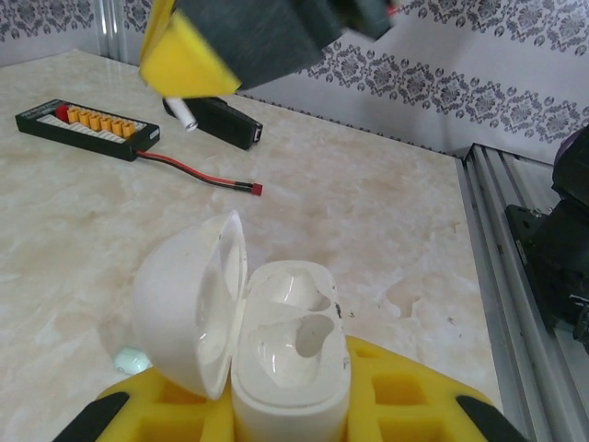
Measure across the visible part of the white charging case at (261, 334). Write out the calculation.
True size ≈ 4.2 cm
Edge pixels: (153, 250), (348, 402)
Apparent size = √((348 - 153)² + (402 - 250)²) = 247 px
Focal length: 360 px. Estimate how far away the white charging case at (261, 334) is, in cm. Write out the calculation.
Distance from the camera = focal length · true size / apparent size = 360 · 4.2 / 247 = 6.1 cm
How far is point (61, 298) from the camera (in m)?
0.254
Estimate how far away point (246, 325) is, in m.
0.069
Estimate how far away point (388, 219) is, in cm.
40.6
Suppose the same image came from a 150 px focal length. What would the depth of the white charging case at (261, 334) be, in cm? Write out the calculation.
Distance from the camera = focal length · true size / apparent size = 150 · 4.2 / 247 = 2.6 cm
